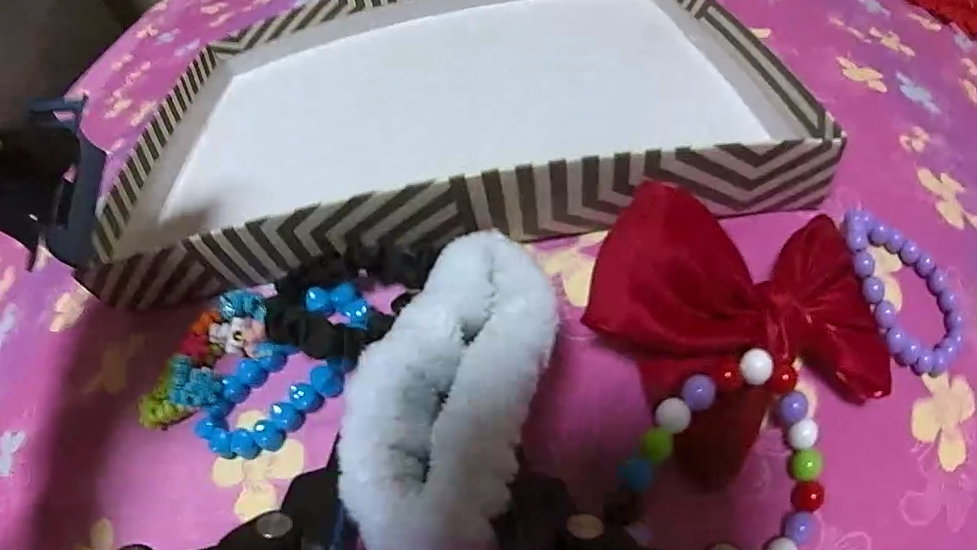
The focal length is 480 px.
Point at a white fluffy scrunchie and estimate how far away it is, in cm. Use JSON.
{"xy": [436, 400], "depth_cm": 10.5}
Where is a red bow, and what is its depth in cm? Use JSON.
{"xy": [673, 288], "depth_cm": 11.2}
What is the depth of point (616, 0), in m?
0.25
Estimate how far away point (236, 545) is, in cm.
7.1
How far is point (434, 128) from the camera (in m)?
0.21
